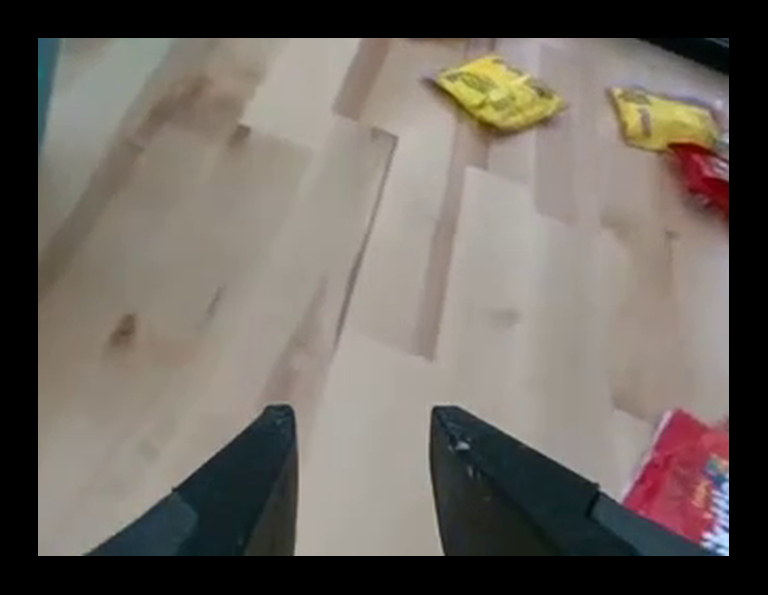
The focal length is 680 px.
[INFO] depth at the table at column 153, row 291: 11 inches
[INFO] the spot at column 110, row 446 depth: 9 inches
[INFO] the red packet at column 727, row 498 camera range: 12 inches
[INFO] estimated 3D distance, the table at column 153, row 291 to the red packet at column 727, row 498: 10 inches
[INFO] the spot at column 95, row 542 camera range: 8 inches
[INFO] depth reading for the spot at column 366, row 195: 14 inches
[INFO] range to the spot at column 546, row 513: 3 inches
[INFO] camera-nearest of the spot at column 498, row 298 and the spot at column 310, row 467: the spot at column 310, row 467
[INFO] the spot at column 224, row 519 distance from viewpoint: 3 inches
